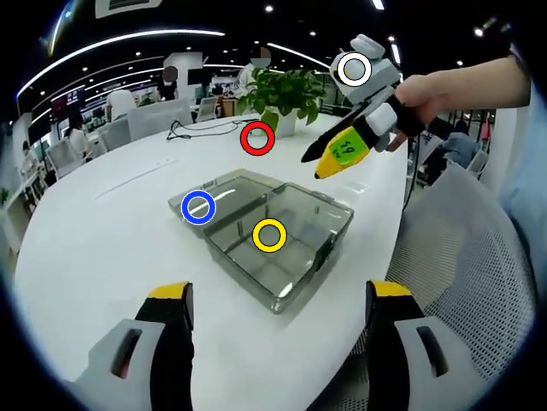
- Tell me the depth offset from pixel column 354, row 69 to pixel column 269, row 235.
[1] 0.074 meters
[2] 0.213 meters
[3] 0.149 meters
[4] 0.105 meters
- 4
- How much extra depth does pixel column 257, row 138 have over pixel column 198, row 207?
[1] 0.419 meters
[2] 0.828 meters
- 1
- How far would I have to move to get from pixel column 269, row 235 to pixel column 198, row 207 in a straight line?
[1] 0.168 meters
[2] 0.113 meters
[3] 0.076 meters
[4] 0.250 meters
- 2
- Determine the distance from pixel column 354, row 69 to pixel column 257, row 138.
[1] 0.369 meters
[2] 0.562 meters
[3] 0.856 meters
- 2
